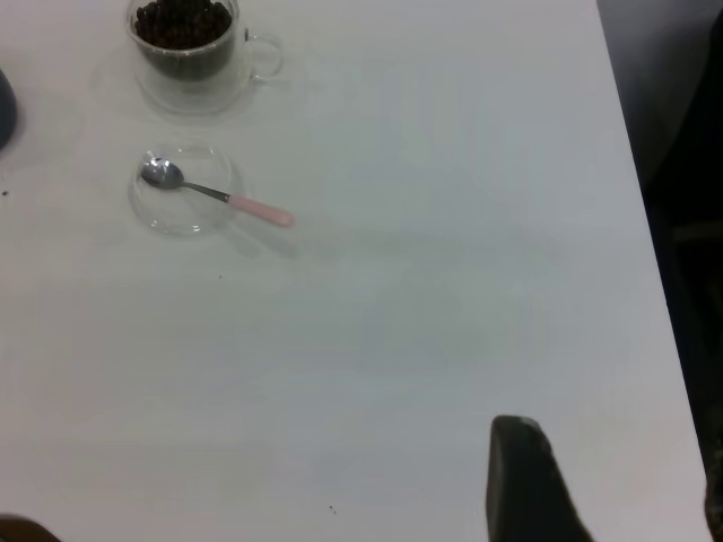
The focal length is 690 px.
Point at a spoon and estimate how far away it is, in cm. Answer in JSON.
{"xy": [162, 174], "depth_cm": 55.3}
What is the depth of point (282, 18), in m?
0.649
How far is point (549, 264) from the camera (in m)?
0.537
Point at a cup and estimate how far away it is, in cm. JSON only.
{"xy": [199, 79], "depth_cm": 56.6}
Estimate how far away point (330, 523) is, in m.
0.438
